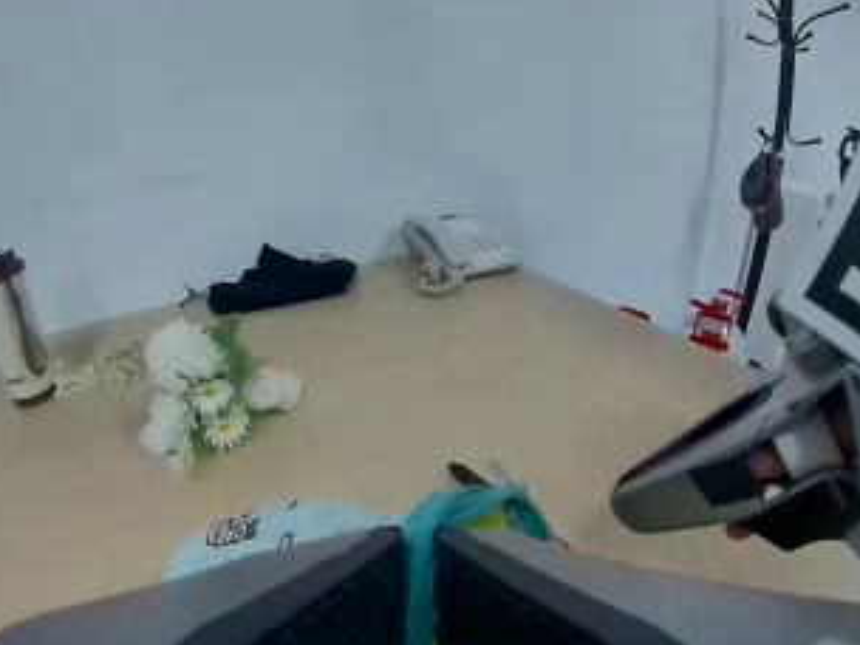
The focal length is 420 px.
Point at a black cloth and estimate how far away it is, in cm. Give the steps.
Location: (278, 281)
Opposite edges: (211, 286), (350, 261)
Span in pixels = √((350 - 211)² + (286 - 261)²) = 141 px
Physical span ≈ 25.4 cm
Distance = focal length × physical span / span in pixels = 420 × 25.4 / 141 = 75.7 cm
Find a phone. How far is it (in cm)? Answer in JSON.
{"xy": [454, 250], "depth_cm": 74.8}
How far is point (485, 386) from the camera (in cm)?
45.2
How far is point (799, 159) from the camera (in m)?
1.54
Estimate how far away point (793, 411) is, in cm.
12.5
